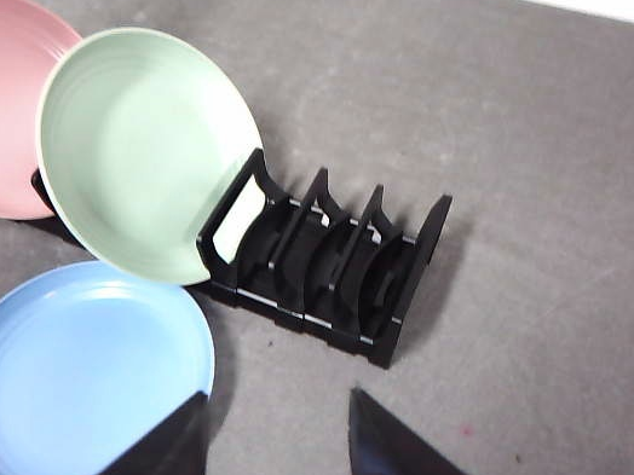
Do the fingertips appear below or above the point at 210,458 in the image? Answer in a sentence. In the image, the fingertips are above the point at 210,458.
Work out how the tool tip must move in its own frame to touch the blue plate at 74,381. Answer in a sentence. It's 0.155m to the left, 0.154m down and 0.259m forward in the gripper's frame.
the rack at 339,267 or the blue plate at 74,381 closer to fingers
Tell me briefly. That's the rack.
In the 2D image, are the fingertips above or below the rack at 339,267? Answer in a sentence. The fingertips appear below the rack at 339,267 in the 2D image.
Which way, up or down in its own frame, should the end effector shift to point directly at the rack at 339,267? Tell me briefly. Go down.
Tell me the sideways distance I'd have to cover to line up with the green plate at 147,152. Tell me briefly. About 0.106m to the left.
